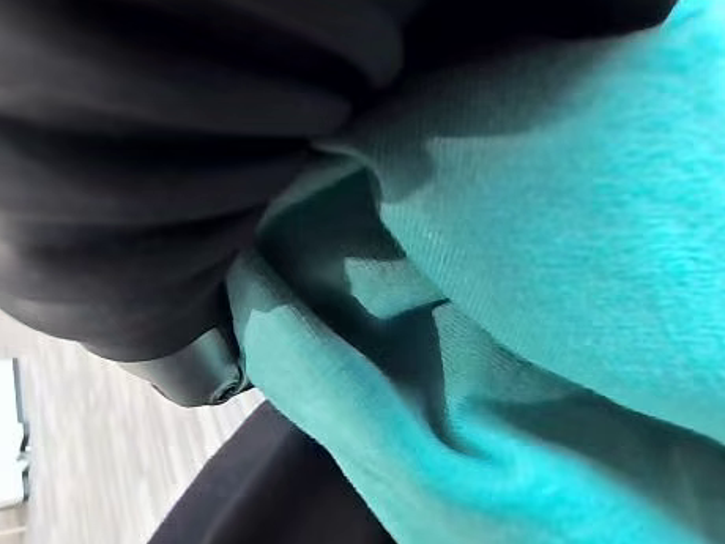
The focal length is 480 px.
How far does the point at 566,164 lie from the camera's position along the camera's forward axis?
0.200 feet

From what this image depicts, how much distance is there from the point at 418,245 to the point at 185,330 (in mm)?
44

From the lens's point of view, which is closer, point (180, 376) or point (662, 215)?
point (662, 215)

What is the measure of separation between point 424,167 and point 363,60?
1.6 cm

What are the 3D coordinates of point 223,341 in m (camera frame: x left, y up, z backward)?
(0.028, -0.014, -0.097)

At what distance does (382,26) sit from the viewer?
53 millimetres

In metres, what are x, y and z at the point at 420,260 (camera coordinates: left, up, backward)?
(-0.008, 0.001, -0.068)

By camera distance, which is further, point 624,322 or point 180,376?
point 180,376

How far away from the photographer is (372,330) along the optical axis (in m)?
0.08

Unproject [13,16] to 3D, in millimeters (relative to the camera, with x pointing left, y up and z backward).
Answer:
(29, 21, -41)

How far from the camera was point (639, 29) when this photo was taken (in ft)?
0.20

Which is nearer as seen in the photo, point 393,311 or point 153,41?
point 153,41

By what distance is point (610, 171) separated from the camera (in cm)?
6.0

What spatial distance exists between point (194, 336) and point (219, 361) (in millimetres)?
14

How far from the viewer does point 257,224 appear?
0.07 metres

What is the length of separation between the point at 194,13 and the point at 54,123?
0.02 metres

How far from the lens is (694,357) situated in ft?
0.19

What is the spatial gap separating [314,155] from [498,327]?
0.04 m

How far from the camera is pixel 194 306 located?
0.261 feet

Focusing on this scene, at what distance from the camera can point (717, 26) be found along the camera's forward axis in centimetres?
5.7
